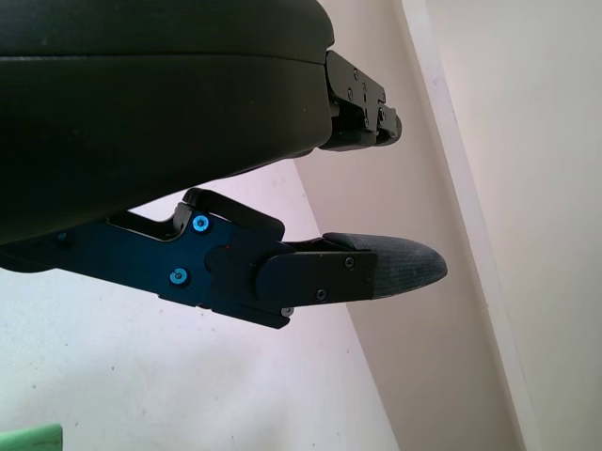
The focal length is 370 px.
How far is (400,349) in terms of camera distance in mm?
540

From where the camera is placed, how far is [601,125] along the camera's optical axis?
1.380 feet

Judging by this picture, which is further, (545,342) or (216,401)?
(545,342)

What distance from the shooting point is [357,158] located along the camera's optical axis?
493 mm

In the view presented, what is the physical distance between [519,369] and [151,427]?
0.476m

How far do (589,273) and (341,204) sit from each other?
325mm

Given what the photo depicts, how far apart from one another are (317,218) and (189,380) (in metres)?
0.321

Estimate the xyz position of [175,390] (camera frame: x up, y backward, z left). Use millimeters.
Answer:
(-104, -226, 77)

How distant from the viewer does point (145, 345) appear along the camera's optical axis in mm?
217

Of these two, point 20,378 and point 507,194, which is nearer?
point 20,378

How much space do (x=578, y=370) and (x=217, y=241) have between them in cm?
60.4

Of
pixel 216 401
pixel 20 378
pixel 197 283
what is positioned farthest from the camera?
pixel 216 401

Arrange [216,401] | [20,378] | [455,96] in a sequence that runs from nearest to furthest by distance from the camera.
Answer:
[20,378], [216,401], [455,96]

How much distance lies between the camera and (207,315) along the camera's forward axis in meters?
0.273

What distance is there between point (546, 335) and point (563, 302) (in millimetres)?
53

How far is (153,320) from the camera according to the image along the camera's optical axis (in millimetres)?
228

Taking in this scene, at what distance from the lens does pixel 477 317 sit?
0.506 metres

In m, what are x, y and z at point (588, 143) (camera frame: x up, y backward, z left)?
(0.092, -0.428, -0.337)

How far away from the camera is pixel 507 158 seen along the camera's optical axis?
453 millimetres

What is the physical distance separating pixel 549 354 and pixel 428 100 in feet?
1.255

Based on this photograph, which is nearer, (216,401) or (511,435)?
(216,401)

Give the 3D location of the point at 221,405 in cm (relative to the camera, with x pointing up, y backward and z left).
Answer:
(-12.9, -25.7, 5.5)

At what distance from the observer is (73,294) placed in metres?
0.190
